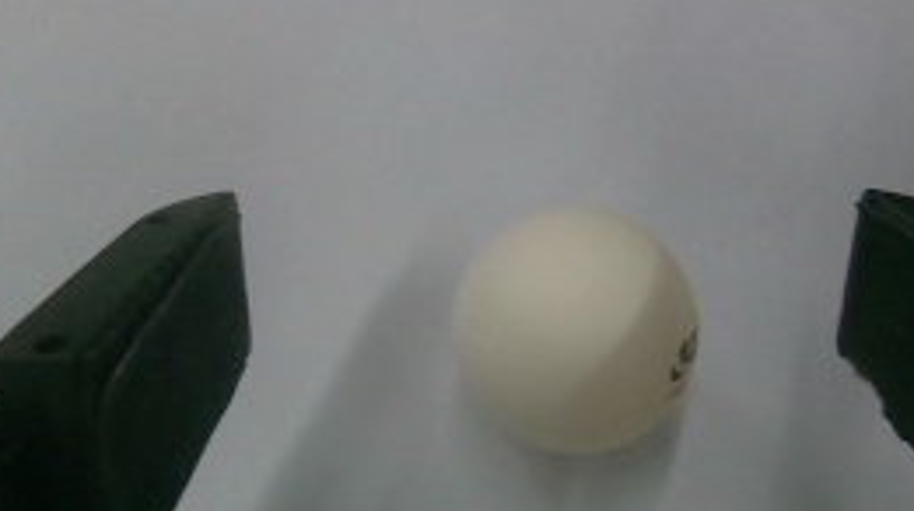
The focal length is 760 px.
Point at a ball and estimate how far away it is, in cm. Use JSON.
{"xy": [576, 330], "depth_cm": 11.0}
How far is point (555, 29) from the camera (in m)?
0.210
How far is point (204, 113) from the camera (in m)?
0.175
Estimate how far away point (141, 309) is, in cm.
7.1
